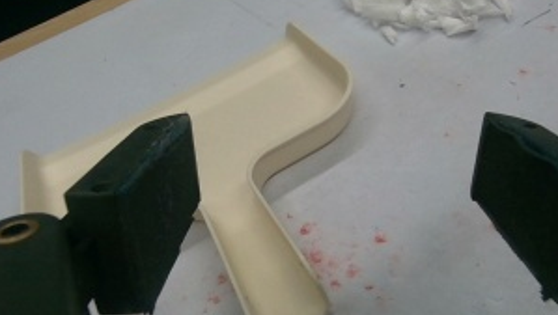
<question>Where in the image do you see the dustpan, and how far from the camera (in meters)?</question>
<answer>(x=237, y=125), 0.233 m</answer>
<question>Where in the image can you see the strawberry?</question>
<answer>No strawberry in view, so I can't say.</answer>
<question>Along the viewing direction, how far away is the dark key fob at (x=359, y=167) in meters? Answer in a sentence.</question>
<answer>I don't see the dark key fob anywhere in the frame.</answer>
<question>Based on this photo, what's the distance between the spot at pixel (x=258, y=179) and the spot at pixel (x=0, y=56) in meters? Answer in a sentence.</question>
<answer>In the real scene, the spot at pixel (x=258, y=179) and the spot at pixel (x=0, y=56) are separated by 0.353 m, point to point.</answer>
